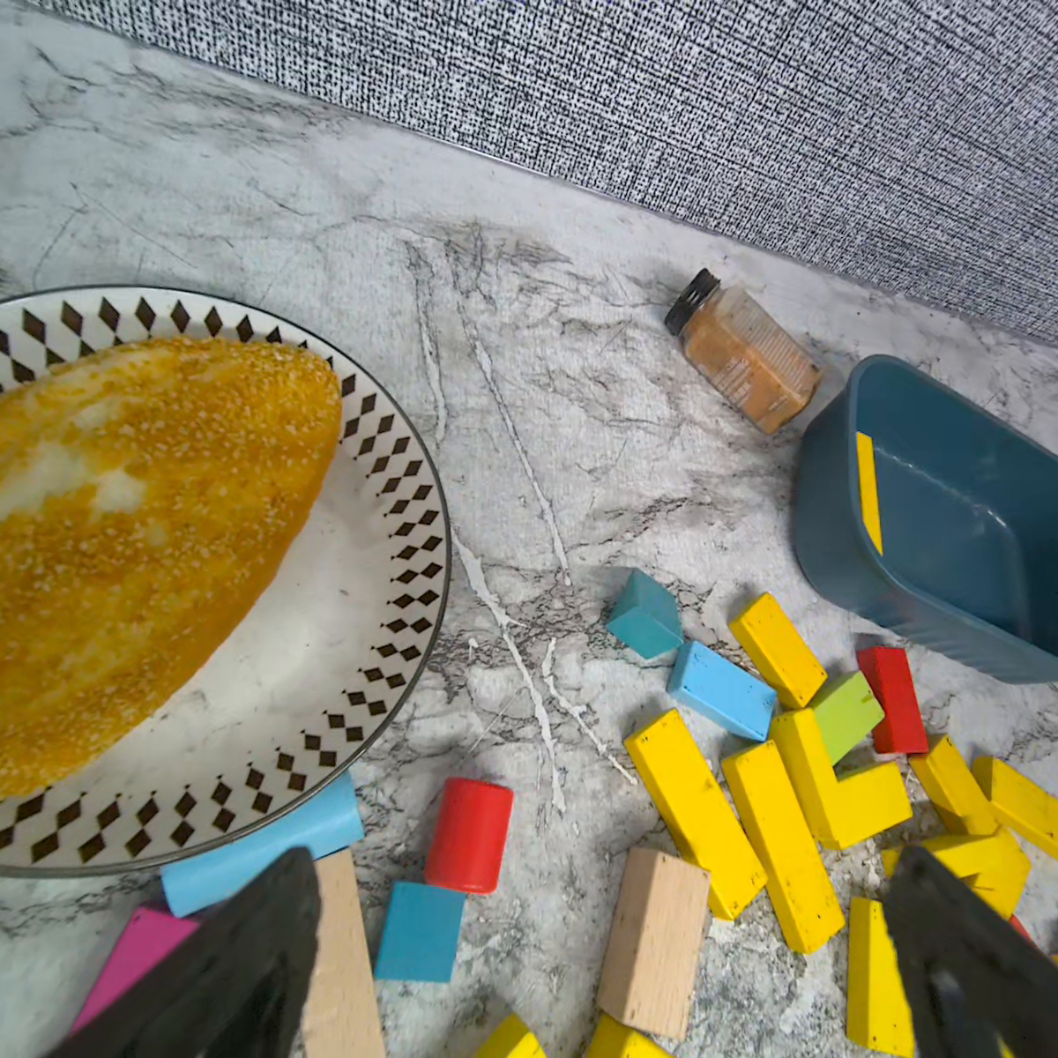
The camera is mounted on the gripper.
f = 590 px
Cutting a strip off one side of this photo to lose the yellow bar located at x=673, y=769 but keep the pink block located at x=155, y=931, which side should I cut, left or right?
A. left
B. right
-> B
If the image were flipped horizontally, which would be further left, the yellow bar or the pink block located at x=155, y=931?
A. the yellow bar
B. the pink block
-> A
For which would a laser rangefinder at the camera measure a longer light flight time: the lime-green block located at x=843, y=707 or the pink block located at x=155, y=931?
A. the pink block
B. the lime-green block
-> B
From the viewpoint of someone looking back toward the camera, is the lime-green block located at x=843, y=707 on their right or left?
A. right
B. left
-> B
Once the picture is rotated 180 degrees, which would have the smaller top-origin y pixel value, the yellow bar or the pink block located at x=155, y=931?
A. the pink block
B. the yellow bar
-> A
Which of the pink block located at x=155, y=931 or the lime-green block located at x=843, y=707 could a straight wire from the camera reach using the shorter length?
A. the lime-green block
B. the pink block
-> B
